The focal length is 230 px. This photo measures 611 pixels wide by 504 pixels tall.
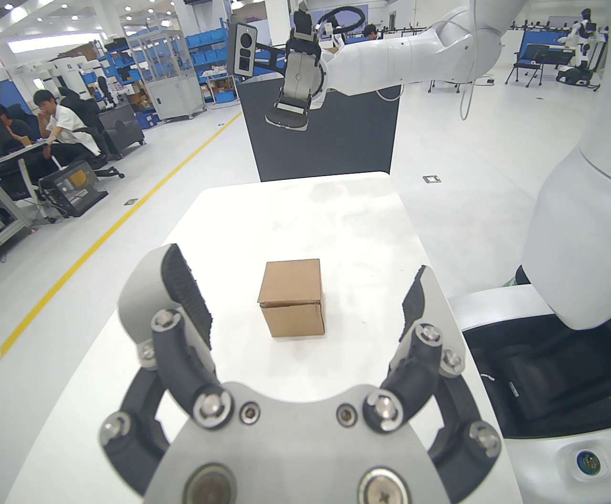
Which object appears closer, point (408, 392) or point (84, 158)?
point (408, 392)

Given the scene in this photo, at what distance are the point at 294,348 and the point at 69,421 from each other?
1.110 ft

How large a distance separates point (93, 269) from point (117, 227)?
56.8 centimetres

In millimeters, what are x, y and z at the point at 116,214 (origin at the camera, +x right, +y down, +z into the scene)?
(-1845, -415, 2240)

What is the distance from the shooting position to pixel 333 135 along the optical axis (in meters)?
1.134

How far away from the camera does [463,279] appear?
3.855 feet

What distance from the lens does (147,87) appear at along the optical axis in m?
5.008

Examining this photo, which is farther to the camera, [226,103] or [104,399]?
[226,103]

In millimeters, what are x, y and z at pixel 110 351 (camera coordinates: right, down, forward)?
(-315, 161, 365)

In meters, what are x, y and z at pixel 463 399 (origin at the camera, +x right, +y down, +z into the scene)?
(0.054, 0.047, 0.071)

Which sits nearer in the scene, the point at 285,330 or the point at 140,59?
the point at 285,330

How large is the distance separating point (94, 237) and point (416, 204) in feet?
9.052

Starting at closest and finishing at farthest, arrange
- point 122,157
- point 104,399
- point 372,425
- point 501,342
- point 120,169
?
point 372,425
point 104,399
point 501,342
point 120,169
point 122,157

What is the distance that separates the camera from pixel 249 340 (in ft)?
1.141

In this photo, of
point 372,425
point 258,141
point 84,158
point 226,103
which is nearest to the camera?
point 372,425

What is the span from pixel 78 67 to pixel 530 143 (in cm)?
628.6

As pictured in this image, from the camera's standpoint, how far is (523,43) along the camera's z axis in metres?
4.142

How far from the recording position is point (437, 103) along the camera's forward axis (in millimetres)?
3732

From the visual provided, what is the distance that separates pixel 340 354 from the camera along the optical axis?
313mm

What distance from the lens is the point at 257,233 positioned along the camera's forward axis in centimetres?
54.5

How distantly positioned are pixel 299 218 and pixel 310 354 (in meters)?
0.337

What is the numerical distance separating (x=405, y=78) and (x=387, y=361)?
51.7 cm

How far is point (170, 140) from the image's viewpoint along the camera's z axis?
13.811 ft
